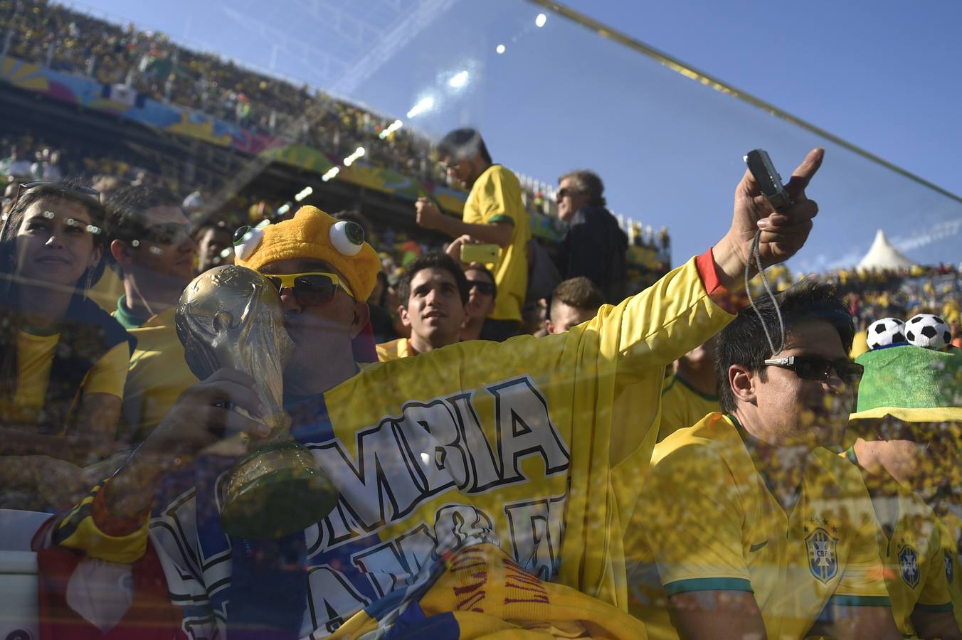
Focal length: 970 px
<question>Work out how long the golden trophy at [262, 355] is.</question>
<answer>0.35 meters</answer>
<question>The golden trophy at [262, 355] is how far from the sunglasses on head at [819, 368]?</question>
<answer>0.74 meters</answer>
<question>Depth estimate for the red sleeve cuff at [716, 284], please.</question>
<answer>1.33 meters</answer>
